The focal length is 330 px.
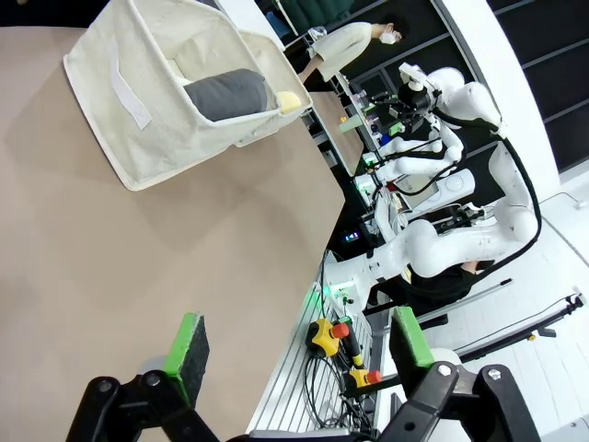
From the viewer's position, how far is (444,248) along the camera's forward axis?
912 mm

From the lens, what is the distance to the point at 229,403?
1.186 ft

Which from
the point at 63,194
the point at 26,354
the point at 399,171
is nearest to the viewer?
the point at 26,354

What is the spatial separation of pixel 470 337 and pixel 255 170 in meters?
2.569

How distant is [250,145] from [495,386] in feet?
2.223

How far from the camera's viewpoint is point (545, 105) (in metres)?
3.095

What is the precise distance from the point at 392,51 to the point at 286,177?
3.721 meters

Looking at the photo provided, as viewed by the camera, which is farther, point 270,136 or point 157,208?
point 270,136

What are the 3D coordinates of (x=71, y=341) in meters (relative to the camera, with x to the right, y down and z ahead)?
(-0.194, 0.100, 0.235)

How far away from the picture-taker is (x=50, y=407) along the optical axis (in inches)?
7.44

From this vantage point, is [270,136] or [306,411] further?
[270,136]

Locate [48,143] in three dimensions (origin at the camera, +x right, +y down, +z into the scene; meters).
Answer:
(-0.260, -0.088, 0.281)

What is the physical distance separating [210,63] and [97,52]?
268 millimetres

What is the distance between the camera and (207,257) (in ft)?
1.459

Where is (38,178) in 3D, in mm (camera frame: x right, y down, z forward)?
(-251, -48, 260)

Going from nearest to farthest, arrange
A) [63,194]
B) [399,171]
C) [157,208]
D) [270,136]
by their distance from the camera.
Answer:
[63,194] < [157,208] < [270,136] < [399,171]

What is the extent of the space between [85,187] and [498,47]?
438.1cm

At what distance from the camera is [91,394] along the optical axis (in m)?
0.083

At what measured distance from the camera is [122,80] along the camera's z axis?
12.01 inches

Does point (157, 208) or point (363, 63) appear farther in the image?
point (363, 63)

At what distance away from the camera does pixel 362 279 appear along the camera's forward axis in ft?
3.485

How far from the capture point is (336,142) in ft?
7.103

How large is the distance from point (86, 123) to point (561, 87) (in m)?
4.686
